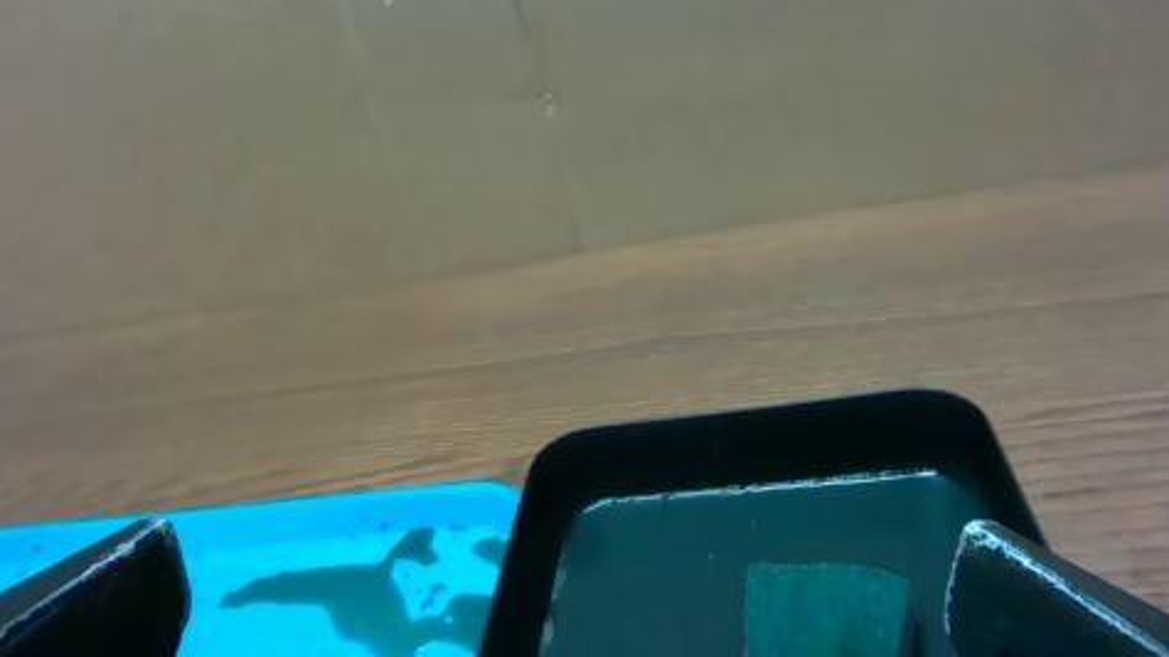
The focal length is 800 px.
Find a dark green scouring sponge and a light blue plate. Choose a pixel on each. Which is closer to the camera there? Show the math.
Dark green scouring sponge: at (830, 643), depth ≈ 24.9 cm
Light blue plate: at (343, 581), depth ≈ 37.3 cm
Comparison: 24.9 < 37.3
Answer: dark green scouring sponge
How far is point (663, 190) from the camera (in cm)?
63.4
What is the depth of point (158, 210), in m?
0.74
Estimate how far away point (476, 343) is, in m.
0.57
